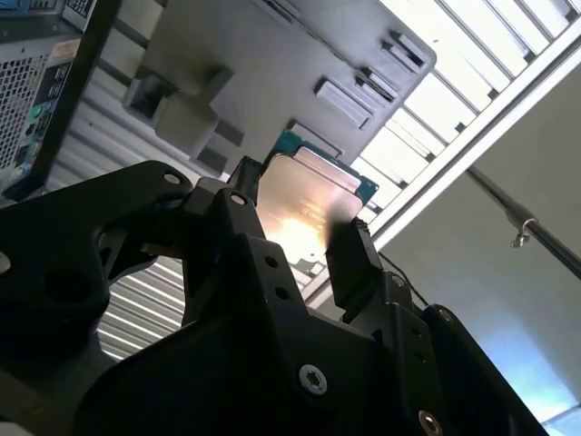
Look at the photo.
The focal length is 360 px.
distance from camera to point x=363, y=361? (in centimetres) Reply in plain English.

Point x=363, y=361 lies at roughly 8.1 cm from the camera.

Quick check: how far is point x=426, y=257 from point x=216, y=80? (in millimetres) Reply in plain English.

Point x=426, y=257 and point x=216, y=80 are 1422 mm apart.

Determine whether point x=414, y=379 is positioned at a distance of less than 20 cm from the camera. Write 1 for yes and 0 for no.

1

